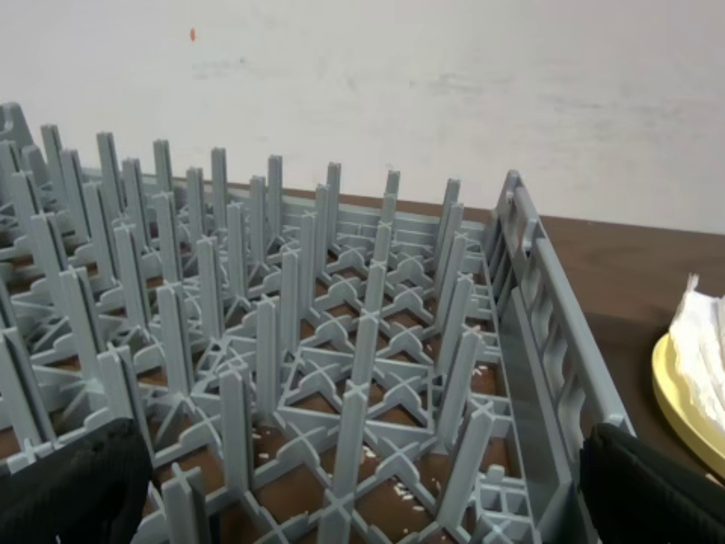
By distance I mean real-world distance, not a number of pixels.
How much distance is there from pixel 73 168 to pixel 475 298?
361 mm

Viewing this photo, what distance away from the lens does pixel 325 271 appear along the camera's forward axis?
0.429 meters

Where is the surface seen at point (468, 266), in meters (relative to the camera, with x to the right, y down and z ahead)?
(0.101, -0.005, 0.468)

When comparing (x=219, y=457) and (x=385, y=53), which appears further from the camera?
(x=385, y=53)

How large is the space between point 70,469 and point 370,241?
0.418 metres

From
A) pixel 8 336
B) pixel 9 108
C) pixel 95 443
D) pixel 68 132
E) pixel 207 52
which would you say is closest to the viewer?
pixel 95 443

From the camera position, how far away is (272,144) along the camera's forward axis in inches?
23.14

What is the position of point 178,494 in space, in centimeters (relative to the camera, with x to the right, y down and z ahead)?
(-6.1, 7.4, 16.2)

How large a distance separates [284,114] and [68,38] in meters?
0.243

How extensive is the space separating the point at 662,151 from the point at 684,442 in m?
0.401

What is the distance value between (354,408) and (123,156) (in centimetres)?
52.6

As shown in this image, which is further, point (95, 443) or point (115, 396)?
point (115, 396)

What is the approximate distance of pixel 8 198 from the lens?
0.471 meters

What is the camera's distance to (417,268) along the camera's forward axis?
0.438 m

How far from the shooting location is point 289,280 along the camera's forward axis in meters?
0.317

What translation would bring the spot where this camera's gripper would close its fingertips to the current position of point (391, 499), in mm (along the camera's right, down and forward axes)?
(16, 87, 166)

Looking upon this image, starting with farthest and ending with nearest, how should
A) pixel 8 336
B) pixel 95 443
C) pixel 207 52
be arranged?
pixel 207 52 → pixel 8 336 → pixel 95 443

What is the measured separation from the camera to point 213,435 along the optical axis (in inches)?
10.53

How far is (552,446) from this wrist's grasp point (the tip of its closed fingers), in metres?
0.185

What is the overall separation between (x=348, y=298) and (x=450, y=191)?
0.132 m

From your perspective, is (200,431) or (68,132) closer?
(200,431)

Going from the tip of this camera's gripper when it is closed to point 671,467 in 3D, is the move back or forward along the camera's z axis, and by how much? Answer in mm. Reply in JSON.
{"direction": "back", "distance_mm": 22}

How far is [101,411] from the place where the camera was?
26.9 centimetres

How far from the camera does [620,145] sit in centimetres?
57.8

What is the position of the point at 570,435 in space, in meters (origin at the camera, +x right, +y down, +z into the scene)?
(0.101, 0.080, 0.238)

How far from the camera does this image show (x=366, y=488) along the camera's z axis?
25.8 cm

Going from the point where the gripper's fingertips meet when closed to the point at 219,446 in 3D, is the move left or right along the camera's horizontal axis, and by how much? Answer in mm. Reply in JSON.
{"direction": "left", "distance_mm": 77}
